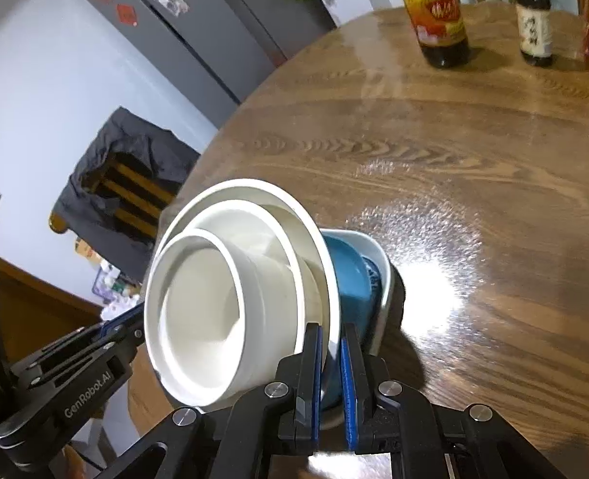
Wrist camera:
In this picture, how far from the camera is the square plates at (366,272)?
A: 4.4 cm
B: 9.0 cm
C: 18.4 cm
C: 18.4 cm
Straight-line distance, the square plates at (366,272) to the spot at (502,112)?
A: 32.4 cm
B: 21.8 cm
B: 21.8 cm
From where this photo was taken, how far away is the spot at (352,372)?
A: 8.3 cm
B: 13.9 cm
A: 8.3 cm
